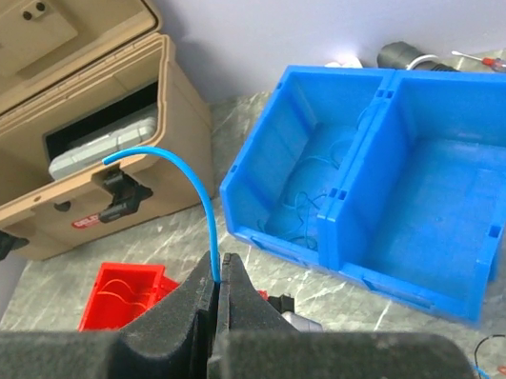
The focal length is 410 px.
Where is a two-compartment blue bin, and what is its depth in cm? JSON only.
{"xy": [385, 157], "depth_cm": 48.8}
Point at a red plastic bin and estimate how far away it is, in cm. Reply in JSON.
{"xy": [132, 285], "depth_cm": 61.4}
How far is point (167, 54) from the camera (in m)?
0.618
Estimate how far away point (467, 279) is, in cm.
44.0
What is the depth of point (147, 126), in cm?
61.4
